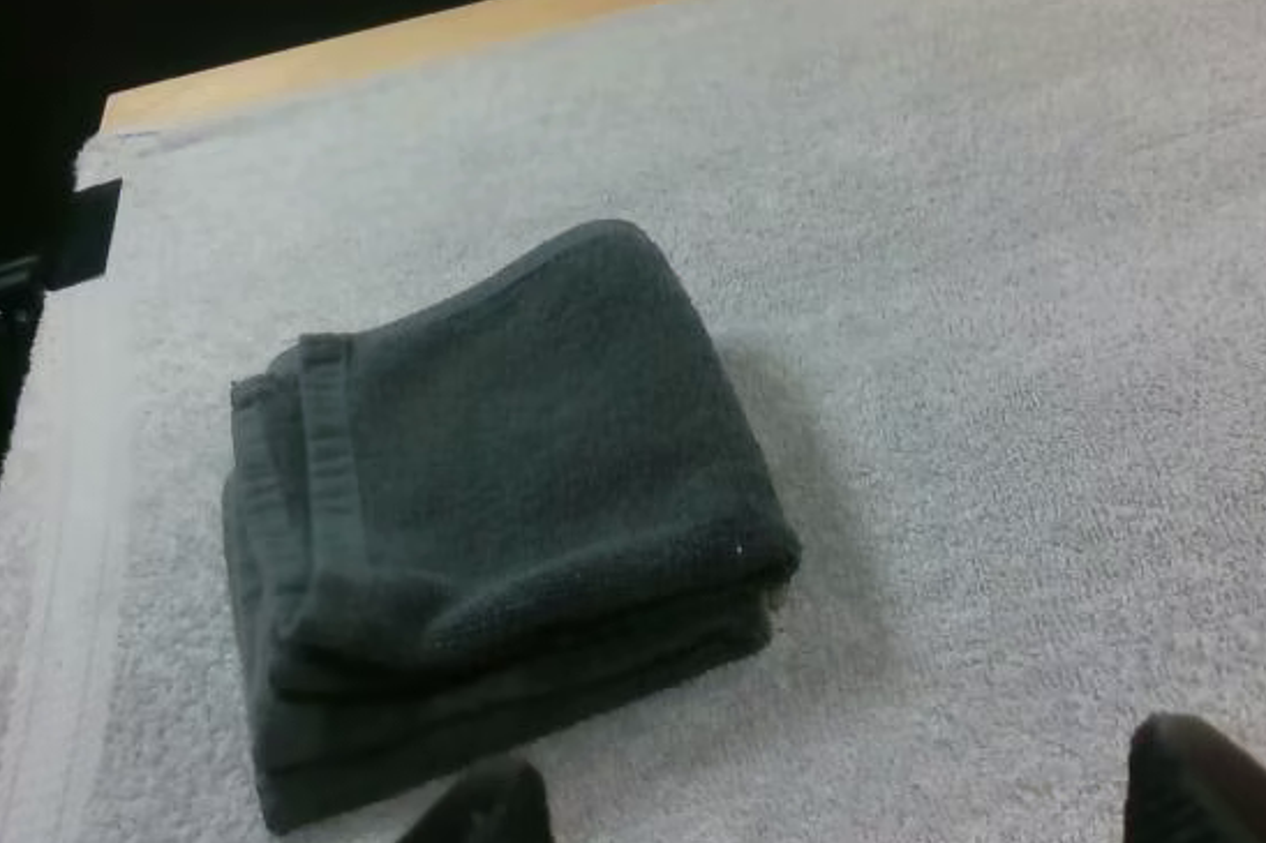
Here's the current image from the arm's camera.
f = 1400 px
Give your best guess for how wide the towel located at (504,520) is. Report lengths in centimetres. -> 13.6
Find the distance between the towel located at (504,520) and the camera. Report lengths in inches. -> 13.4
